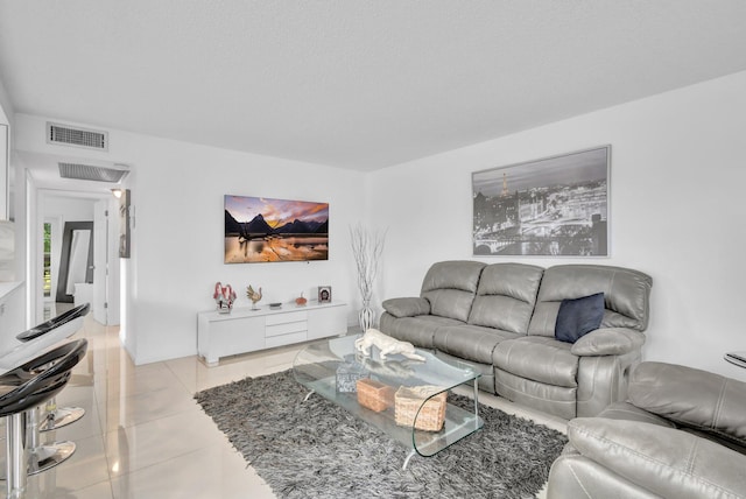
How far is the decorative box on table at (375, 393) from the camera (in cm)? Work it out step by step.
Edges: (356, 395), (393, 395)
True size ≈ 23.8 cm
Size in the image = 393 − 356 = 37 px
Focal length ≈ 380 px
Distance from the camera = focal length × true size / size in the image = 380 × 23.8 / 37 = 244.4 cm
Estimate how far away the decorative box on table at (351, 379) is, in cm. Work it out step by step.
Edges: (335, 375), (367, 375)
True size ≈ 23.0 cm
Size in the image = 367 − 335 = 32 px
Distance from the camera = focal length × true size / size in the image = 380 × 23.0 / 32 = 273.1 cm
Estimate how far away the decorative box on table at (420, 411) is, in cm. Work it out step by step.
Edges: (394, 408), (446, 408)
True size ≈ 30.8 cm
Size in the image = 446 − 394 = 52 px
Distance from the camera = focal length × true size / size in the image = 380 × 30.8 / 52 = 225.1 cm
